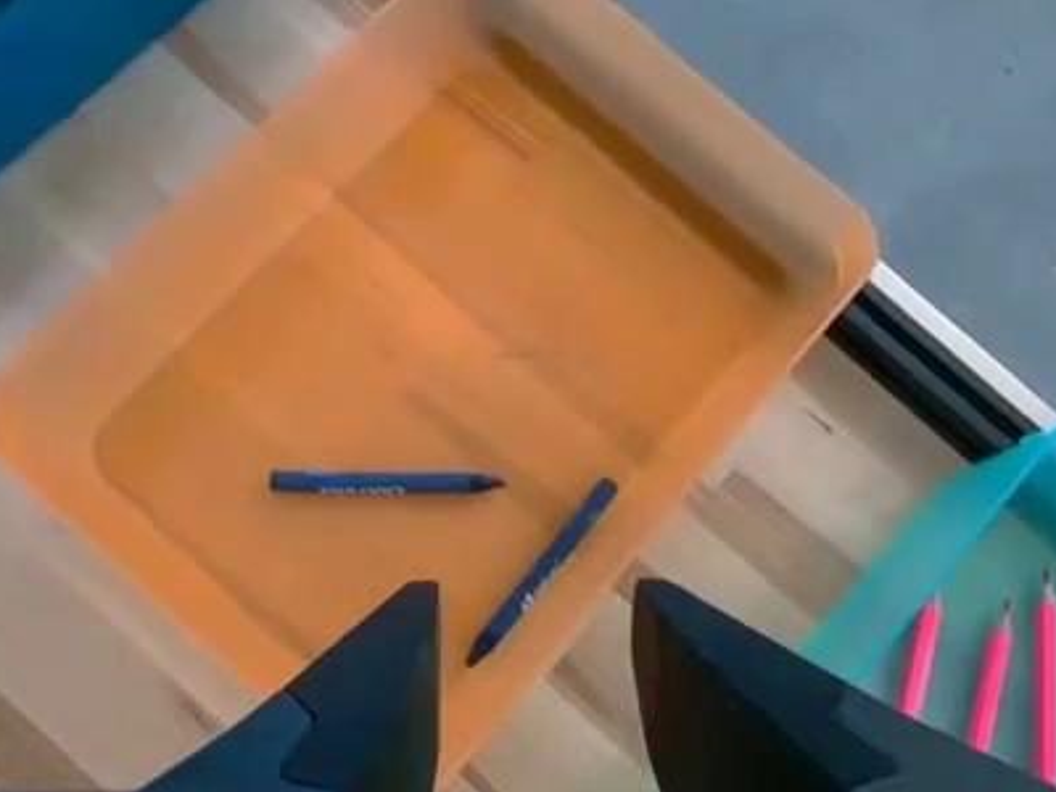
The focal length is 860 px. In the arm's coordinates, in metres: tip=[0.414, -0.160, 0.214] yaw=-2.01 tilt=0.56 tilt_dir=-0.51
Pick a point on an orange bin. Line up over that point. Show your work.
Orange bin: pixel (510, 265)
Going straight down, the gripper lands at: (467, 629)
Error right in the picture ≈ 0.016 m
Error up in the picture ≈ 0.147 m
Picture right, in the arm's axes = (cos(yaw), sin(yaw)) = (cos(-2.01), sin(-2.01)) = (-0.425, -0.905)
Picture up, in the arm's axes = (-sin(yaw), cos(yaw)) = (0.905, -0.425)
Move = error right × picture right + error up × picture up = 0.016 × (-0.425, -0.905) + 0.147 × (0.905, -0.425) = (0.126, -0.077) m
New position = tip + move = (0.414, -0.160) + (0.126, -0.077) = (0.540, -0.237) m
Length of the move = √(0.126² + (-0.077)²) = 0.148 m
Lined up before moving (within 0.02 m)? 0.148 ≥ 0.02, so no
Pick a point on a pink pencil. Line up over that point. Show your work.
Pink pencil: pixel (996, 653)
Going straight down, the gripper lands at: (467, 629)
Error right in the picture ≈ 0.211 m
Error up in the picture ≈ -0.009 m
Picture right, in the arm's axes = (cos(yaw), sin(yaw)) = (cos(-2.01), sin(-2.01)) = (-0.425, -0.905)
Picture up, in the arm's axes = (-sin(yaw), cos(yaw)) = (0.905, -0.425)
Move = error right × picture right + error up × picture up = 0.211 × (-0.425, -0.905) + (-0.009) × (0.905, -0.425) = (-0.098, -0.187) m
New position = tip + move = (0.414, -0.160) + (-0.098, -0.187) = (0.316, -0.347) m
Length of the move = √((-0.098)² + (-0.187)²) = 0.211 m
Lined up before moving (within 0.02 m)? 0.211 ≥ 0.02, so no
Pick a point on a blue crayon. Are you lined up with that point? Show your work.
Blue crayon: pixel (587, 516)
Going straight down, the gripper lands at: (467, 629)
Error right in the picture ≈ 0.046 m
Error up in the picture ≈ 0.044 m
Picture right, in the arm's axes = (cos(yaw), sin(yaw)) = (cos(-2.01), sin(-2.01)) = (-0.425, -0.905)
Picture up, in the arm's axes = (-sin(yaw), cos(yaw)) = (0.905, -0.425)
Move = error right × picture right + error up × picture up = 0.046 × (-0.425, -0.905) + 0.044 × (0.905, -0.425) = (0.020, -0.060) m
New position = tip + move = (0.414, -0.160) + (0.020, -0.060) = (0.434, -0.220) m
Length of the move = √(0.020² + (-0.060)²) = 0.063 m
Lined up (within 0.02 m)? 0.063 ≥ 0.02, so no
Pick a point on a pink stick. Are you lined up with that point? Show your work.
Pink stick: pixel (1049, 600)
Going straight down, the gripper lands at: (467, 629)
Error right in the picture ≈ 0.235 m
Error up in the picture ≈ 0.012 m
Picture right, in the arm's axes = (cos(yaw), sin(yaw)) = (cos(-2.01), sin(-2.01)) = (-0.425, -0.905)
Picture up, in the arm's axes = (-sin(yaw), cos(yaw)) = (0.905, -0.425)
Move = error right × picture right + error up × picture up = 0.235 × (-0.425, -0.905) + 0.012 × (0.905, -0.425) = (-0.089, -0.218) m
New position = tip + move = (0.414, -0.160) + (-0.089, -0.218) = (0.325, -0.378) m
Length of the move = √((-0.089)² + (-0.218)²) = 0.235 m
Lined up (within 0.02 m)? 0.235 ≥ 0.02, so no
